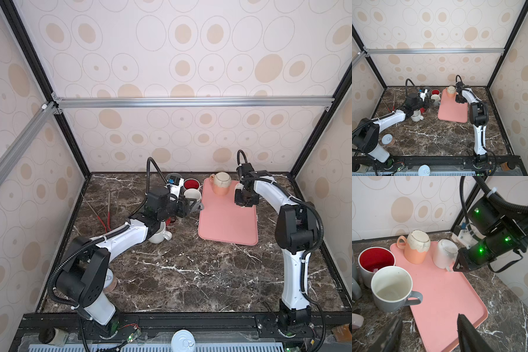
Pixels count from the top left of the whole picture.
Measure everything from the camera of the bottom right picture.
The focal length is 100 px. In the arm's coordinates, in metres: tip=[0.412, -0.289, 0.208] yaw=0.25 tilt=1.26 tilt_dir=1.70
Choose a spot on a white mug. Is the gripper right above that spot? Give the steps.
White mug: pixel (446, 253)
Going straight down, the gripper lands at: (399, 348)
Gap right in the picture ≈ 0.109 m
Gap up in the picture ≈ 0.259 m
Picture right, in the arm's axes = (cos(yaw), sin(yaw)) = (cos(0.25), sin(0.25)) = (0.969, 0.247)
Picture up, in the arm's axes = (-sin(yaw), cos(yaw)) = (-0.247, 0.969)
Move = gap right × picture right + gap up × picture up = 0.109 × (0.969, 0.247) + 0.259 × (-0.247, 0.969) = (0.042, 0.278) m
Target = tip + move = (0.412, -0.289) + (0.042, 0.278) = (0.454, -0.011) m
Distance to move = √(0.042² + 0.278²) = 0.281 m
Lined up (within 0.02 m)? 0.281 ≥ 0.02, so no
